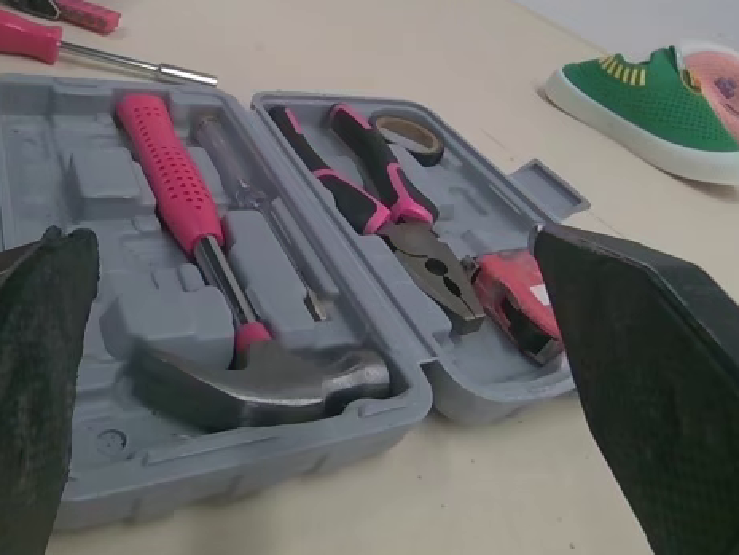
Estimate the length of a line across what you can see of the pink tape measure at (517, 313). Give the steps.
Real size ≈ 4.7 cm
Edges: (498, 252), (533, 361)
Size in the image = sqrt((533 - 498)^2 + (361 - 252)^2) = 114 px
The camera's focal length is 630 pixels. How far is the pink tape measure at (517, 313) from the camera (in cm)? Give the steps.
Distance from the camera = focal length * real size / size in the image = 630 * 4.7 / 114 = 26.0 cm
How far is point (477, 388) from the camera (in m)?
0.197
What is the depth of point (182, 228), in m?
0.231
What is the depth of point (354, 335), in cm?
21.2
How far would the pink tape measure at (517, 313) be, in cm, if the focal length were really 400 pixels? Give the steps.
Distance from the camera = focal length * real size / size in the image = 400 * 4.7 / 114 = 16.5 cm
